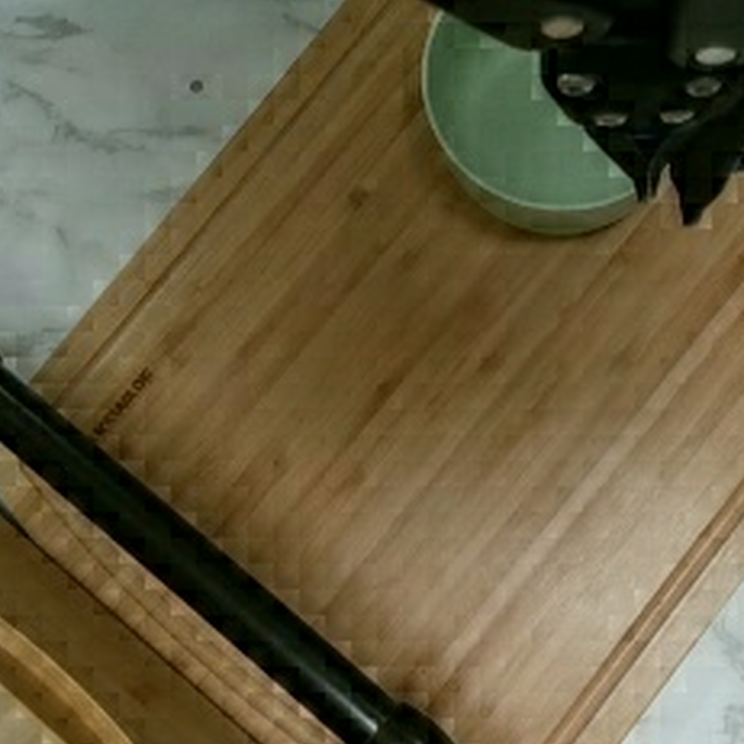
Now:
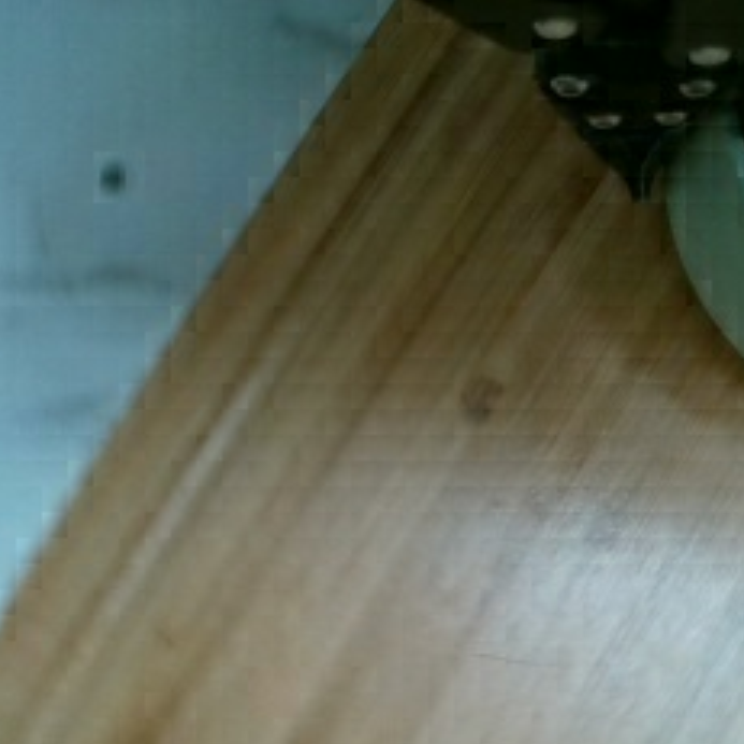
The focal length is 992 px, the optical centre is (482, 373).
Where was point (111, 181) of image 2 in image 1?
[195, 88]
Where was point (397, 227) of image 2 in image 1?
[327, 115]
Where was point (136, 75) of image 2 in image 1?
[213, 36]
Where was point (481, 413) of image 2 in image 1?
[357, 204]
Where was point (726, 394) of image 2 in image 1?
[472, 206]
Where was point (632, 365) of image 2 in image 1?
[430, 189]
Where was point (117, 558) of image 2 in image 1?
[180, 255]
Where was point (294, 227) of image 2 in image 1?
[279, 111]
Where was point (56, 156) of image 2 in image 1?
[170, 72]
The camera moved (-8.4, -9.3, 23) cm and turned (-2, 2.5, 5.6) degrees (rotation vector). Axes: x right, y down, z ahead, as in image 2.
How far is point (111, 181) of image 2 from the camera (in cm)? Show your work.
Same point in image 1: (195, 88)
Lens distortion: small
Corrected for the turn = (195, 88) rotated by (2, -2.5, -5.6) degrees = (115, 78)
Parallax in y = 78 - 181 = -103 px
Pixels from centre = 78 - 373 = -295 px
Depth = (focal length × move down - pixels from centre × move ahead) / parallax = (992 × (-9.3) - (-295) × 23) / (-103) = (-9225.6 - (-6785)) / (-103) = -2440.6 / (-103) = 23.7 cm
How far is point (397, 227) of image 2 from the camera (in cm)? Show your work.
Same point in image 1: (327, 115)
Lens distortion: small
Corrected for the turn = (327, 115) rotated by (2, -2.5, -5.6) degrees = (254, 94)
Parallax in x = 254 - 397 = -143 px
Pixels from centre = 254 - 482 = -228 px
Depth = (focal length × move right - pixels from centre × move ahead) / parallax = (992 × (-8.4) - (-228) × 23) / (-143) = (-8332.8 - (-5244)) / (-143) = -3088.8 / (-143) = 21.6 cm
